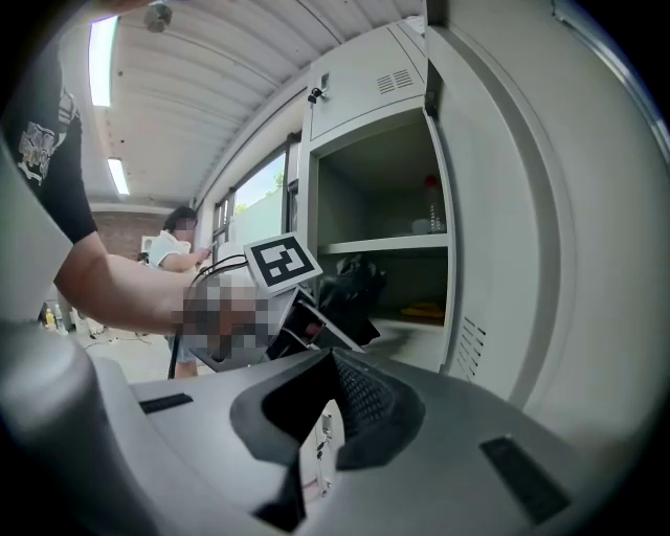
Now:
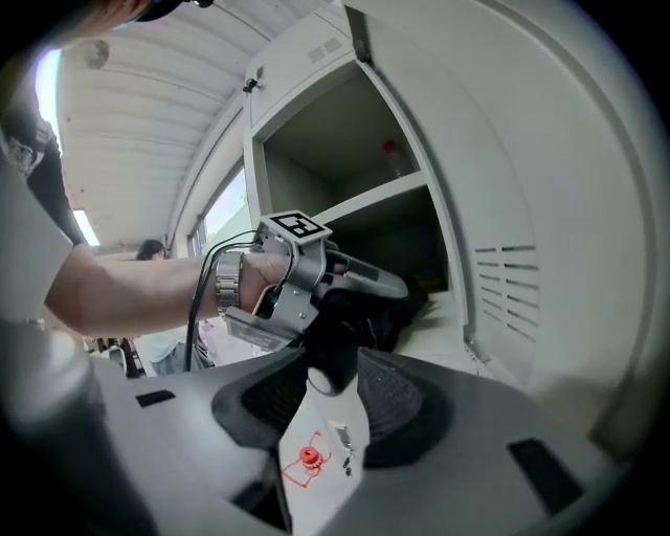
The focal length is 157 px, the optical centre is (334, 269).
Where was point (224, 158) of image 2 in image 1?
[268, 140]
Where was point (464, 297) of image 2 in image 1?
[447, 344]
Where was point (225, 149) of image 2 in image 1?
[271, 131]
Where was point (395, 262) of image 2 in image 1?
[408, 285]
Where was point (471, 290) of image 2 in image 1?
[454, 340]
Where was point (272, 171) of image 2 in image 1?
[322, 187]
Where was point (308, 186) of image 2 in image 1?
[348, 202]
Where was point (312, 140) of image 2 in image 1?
[363, 164]
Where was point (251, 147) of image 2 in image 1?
[308, 160]
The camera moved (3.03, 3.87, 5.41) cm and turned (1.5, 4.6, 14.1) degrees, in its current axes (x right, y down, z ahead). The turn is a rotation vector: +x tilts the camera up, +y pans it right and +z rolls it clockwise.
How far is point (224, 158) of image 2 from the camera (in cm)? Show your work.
In image 1: (268, 140)
Lens distortion: too large to triangulate
Estimated depth ≈ 138.0 cm
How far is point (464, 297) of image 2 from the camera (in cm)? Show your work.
In image 1: (447, 344)
Lens distortion: too large to triangulate
Estimated depth ≈ 12.3 cm
